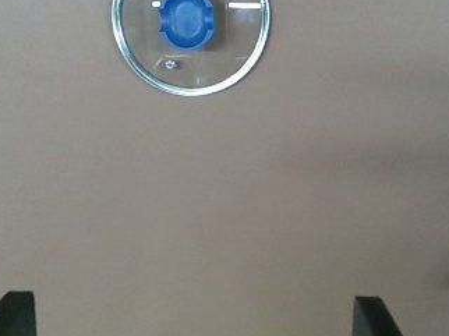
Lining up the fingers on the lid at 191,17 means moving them 27mm to the left and 134mm up.
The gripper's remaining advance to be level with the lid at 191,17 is 389mm.
